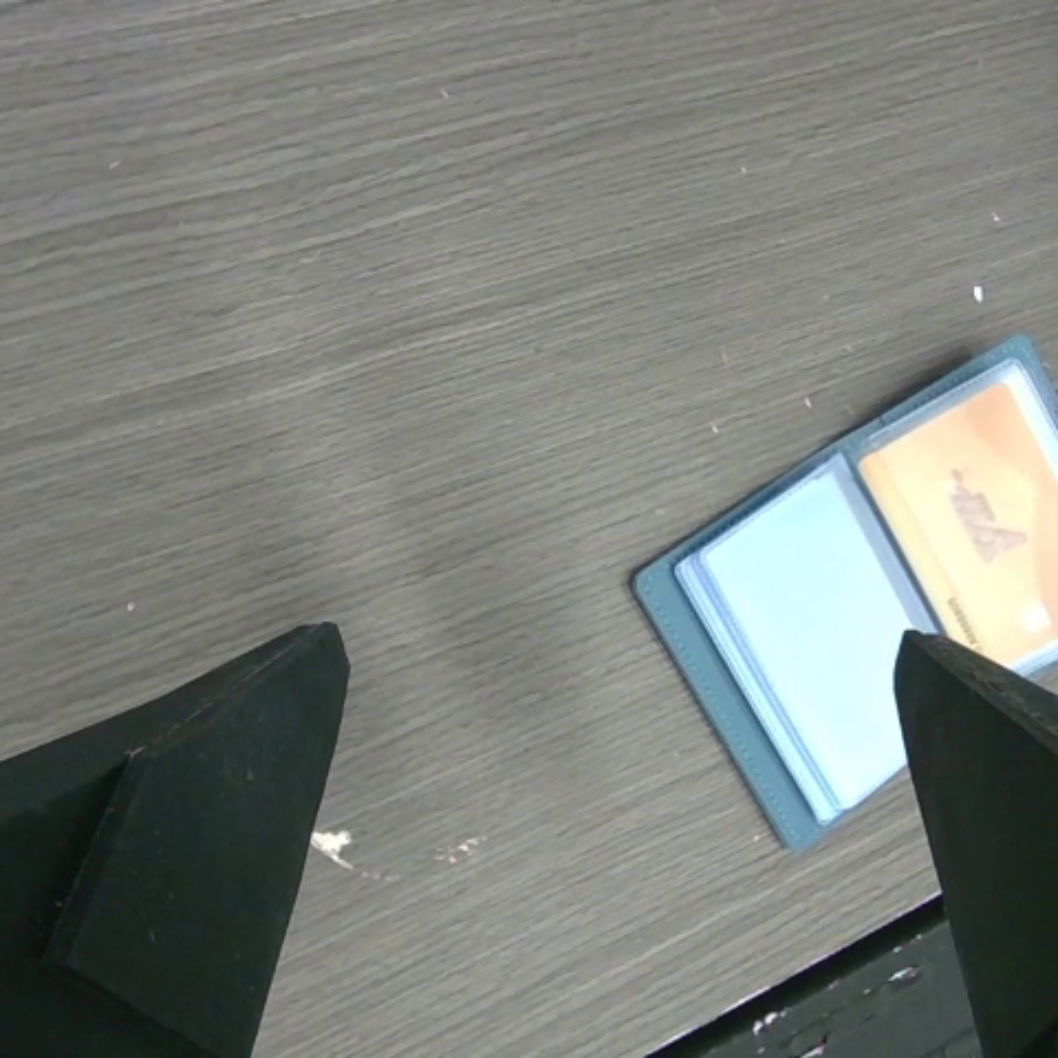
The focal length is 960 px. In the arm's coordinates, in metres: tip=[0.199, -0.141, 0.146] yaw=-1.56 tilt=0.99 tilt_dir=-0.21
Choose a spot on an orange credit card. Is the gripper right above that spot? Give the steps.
Orange credit card: at (995, 534)
Going straight down, the gripper lands at: (477, 633)
Error right in the image ~ 0.164 m
Error up in the image ~ 0.030 m
Image right, in the arm's axes = (cos(yaw), sin(yaw)) = (cos(-1.56), sin(-1.56)) = (0.011, -1.000)
Image up, in the arm's axes = (-sin(yaw), cos(yaw)) = (1.000, 0.011)
Move = error right * image right + error up * image up = 0.164 * (0.011, -1.000) + 0.030 * (1.000, 0.011) = (0.032, -0.164) m
Goal = tip + move = (0.199, -0.141) + (0.032, -0.164) = (0.231, -0.305) m
Length of the move = sqrt(0.032**2 + (-0.164)**2) = 0.167 m
Lined up (within 0.02 m)? 0.167 >= 0.02, so no
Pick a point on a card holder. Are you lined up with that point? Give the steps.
Card holder: at (794, 589)
Going straight down, the gripper lands at: (477, 633)
Error right in the image ~ 0.096 m
Error up in the image ~ 0.012 m
Image right, in the arm's axes = (cos(yaw), sin(yaw)) = (cos(-1.56), sin(-1.56)) = (0.011, -1.000)
Image up, in the arm's axes = (-sin(yaw), cos(yaw)) = (1.000, 0.011)
Move = error right * image right + error up * image up = 0.096 * (0.011, -1.000) + 0.012 * (1.000, 0.011) = (0.013, -0.096) m
Goal = tip + move = (0.199, -0.141) + (0.013, -0.096) = (0.212, -0.237) m
Length of the move = sqrt(0.013**2 + (-0.096)**2) = 0.097 m
Lined up (within 0.02 m)? 0.097 >= 0.02, so no
